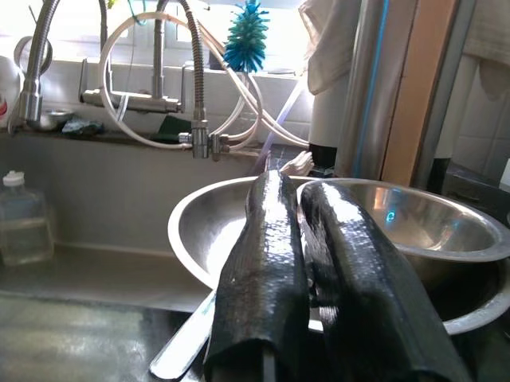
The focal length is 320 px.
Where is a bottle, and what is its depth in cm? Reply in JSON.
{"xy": [25, 236], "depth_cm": 55.8}
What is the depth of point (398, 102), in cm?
33.7
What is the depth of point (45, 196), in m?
0.58
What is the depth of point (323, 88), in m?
0.44
